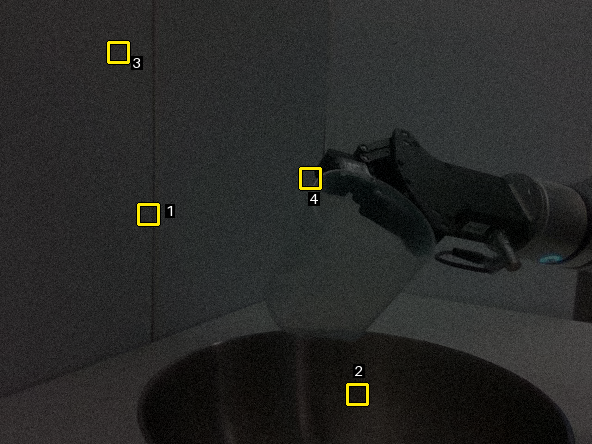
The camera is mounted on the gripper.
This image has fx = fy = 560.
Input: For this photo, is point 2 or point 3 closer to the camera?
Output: point 2
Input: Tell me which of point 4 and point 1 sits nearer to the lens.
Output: point 1
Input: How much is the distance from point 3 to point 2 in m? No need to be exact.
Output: 0.39
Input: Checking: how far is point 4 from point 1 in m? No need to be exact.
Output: 0.35
